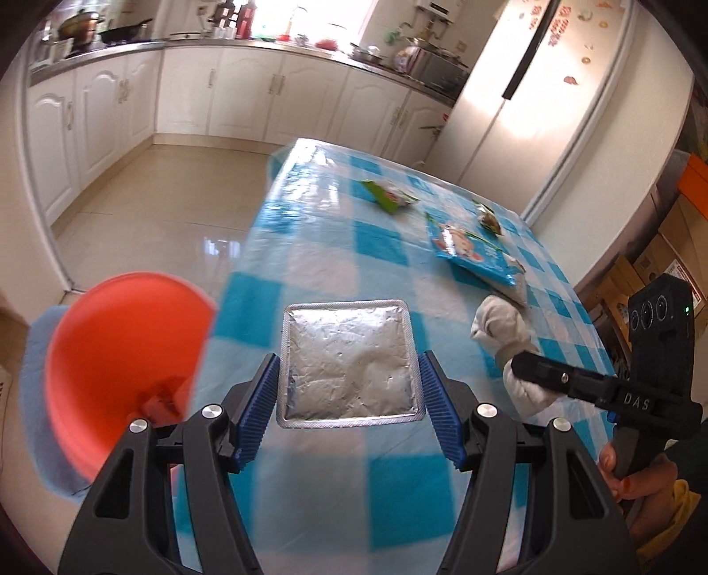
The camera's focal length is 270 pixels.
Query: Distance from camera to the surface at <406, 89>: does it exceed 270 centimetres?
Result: no
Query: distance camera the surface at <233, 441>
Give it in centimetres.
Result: 6.6 centimetres
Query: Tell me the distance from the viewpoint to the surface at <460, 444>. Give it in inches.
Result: 2.6 inches
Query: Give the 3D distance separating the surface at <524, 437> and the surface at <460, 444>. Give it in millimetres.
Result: 22 millimetres
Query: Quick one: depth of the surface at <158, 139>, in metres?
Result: 1.341 metres
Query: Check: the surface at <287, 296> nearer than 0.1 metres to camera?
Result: no
